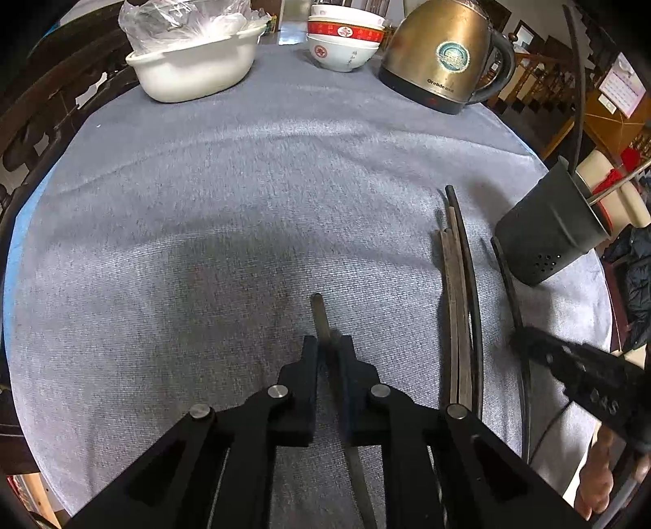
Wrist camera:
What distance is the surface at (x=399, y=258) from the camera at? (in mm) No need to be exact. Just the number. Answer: 158
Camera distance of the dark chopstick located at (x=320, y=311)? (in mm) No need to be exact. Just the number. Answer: 135
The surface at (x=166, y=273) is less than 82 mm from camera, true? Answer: no
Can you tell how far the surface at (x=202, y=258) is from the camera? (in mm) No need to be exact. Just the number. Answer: 135
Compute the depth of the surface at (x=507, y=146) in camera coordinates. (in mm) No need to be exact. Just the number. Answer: 304
